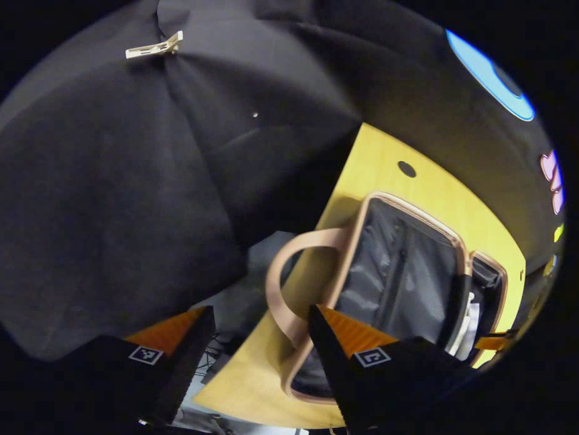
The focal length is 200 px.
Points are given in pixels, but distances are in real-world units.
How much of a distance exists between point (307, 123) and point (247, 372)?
571 millimetres

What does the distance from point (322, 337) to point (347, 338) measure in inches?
0.87

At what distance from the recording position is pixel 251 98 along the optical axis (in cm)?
34.5

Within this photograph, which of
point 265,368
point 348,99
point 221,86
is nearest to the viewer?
point 265,368

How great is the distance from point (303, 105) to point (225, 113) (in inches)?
6.93

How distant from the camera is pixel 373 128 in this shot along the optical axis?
1.497 ft

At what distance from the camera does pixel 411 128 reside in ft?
1.24

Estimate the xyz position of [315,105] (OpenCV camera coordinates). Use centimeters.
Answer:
(6.6, -28.7, 39.4)

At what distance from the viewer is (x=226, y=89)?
30.0cm

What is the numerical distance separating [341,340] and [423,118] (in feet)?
1.60

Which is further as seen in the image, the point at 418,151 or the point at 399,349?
the point at 418,151

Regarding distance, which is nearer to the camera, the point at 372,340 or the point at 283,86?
the point at 372,340

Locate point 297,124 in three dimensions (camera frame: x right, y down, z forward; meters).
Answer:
(0.025, -0.256, 0.447)

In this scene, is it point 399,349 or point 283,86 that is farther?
point 283,86

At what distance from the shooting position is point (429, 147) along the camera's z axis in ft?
1.31

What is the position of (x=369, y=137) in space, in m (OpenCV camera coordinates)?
(0.205, -0.225, 0.444)

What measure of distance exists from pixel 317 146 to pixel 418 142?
0.28 metres

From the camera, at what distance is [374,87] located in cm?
31.6

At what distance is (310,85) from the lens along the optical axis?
34.1cm

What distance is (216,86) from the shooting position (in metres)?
0.28

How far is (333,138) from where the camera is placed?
49.2 cm

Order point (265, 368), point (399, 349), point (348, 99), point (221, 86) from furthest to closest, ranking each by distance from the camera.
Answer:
point (348, 99)
point (221, 86)
point (265, 368)
point (399, 349)

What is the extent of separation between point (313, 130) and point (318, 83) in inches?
5.95
